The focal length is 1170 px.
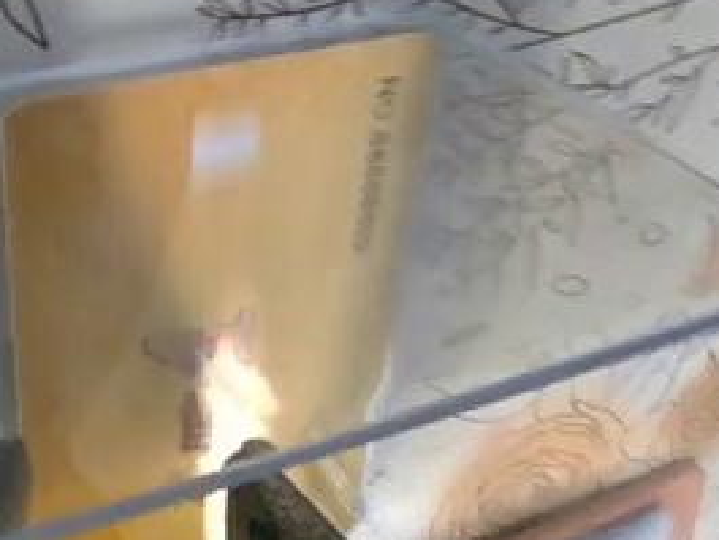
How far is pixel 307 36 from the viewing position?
0.139 m

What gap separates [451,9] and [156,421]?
0.063 metres

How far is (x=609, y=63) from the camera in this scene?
0.167 metres

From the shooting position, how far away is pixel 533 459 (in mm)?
213

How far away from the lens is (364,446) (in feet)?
0.614

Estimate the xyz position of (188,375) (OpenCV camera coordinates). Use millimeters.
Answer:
(-22, 14, 150)

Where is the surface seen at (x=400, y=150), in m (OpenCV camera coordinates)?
(0.005, -0.015, 0.154)

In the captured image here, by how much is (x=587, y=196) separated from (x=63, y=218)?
0.082 meters

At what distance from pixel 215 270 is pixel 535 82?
0.050 m

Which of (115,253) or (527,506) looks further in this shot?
(527,506)

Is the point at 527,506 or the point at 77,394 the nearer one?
the point at 77,394

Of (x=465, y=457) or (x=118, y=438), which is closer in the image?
(x=118, y=438)

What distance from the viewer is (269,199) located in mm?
145

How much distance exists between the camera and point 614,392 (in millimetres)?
214

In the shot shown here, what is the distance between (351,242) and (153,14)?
0.043m

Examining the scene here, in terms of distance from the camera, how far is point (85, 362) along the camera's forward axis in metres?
0.140

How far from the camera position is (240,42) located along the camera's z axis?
135 mm

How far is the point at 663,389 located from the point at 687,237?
0.118 ft

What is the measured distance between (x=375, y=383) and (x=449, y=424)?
2.7cm

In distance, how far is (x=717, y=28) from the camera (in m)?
0.174

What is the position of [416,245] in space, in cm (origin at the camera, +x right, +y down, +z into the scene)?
(0.7, -0.3, 16.5)
